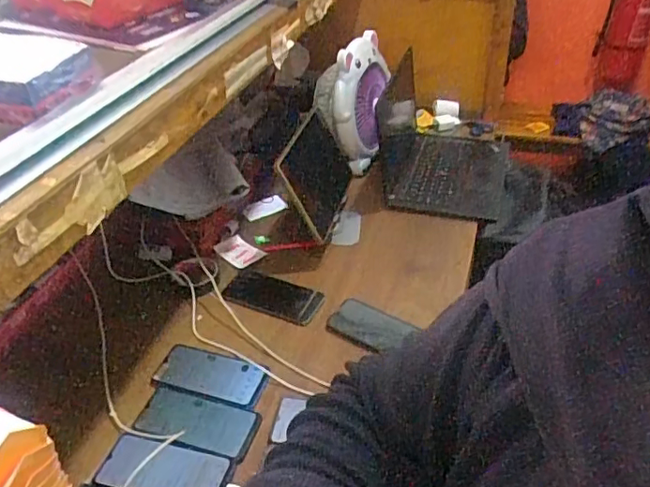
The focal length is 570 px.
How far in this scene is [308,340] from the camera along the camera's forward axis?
0.87 m

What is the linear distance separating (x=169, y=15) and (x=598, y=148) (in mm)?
1328

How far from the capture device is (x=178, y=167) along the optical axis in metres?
0.92

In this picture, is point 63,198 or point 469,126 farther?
point 469,126

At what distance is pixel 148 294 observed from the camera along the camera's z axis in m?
0.89

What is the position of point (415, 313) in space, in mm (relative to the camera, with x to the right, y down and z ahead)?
(146, 113, 910)

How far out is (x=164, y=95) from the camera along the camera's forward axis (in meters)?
0.66

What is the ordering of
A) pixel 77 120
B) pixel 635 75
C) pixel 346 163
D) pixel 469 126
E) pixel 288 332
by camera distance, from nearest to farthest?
1. pixel 77 120
2. pixel 288 332
3. pixel 346 163
4. pixel 469 126
5. pixel 635 75

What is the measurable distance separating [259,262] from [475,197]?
0.47m

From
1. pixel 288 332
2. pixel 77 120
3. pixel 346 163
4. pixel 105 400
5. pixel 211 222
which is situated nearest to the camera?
pixel 77 120

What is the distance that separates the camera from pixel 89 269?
84.3 cm

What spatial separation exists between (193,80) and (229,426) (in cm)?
45.1

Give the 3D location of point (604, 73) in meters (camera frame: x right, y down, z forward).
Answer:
(0.893, -0.544, 1.780)

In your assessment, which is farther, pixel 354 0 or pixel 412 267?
pixel 354 0

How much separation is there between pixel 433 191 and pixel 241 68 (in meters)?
0.50

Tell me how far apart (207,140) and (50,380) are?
42.0 cm

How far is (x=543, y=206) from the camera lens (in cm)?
102.5

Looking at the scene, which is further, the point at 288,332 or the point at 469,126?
the point at 469,126

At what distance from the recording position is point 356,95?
1126 mm

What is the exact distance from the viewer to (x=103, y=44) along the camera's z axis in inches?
30.90

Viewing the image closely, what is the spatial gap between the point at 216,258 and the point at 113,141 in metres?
0.47

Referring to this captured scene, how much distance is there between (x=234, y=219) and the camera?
1073mm

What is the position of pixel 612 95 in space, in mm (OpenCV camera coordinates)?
(905, -469, 1756)
